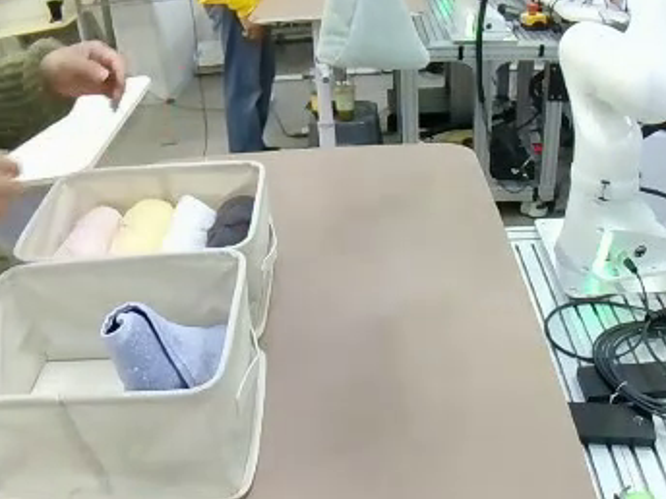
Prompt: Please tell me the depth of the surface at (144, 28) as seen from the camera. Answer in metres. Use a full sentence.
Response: The surface at (144, 28) has a depth from the camera of 4.009 m.

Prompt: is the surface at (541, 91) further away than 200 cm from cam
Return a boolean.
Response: true

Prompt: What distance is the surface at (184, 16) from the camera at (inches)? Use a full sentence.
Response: The range from the camera to the surface at (184, 16) is 166.9 in.

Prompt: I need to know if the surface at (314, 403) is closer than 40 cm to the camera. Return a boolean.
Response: false

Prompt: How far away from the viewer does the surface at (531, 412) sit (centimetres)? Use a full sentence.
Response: The surface at (531, 412) lies at roughly 68.5 cm from the camera.

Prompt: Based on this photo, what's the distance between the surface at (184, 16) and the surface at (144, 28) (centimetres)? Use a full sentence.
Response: The surface at (144, 28) lies at a distance from the surface at (184, 16) of about 33.3 cm.

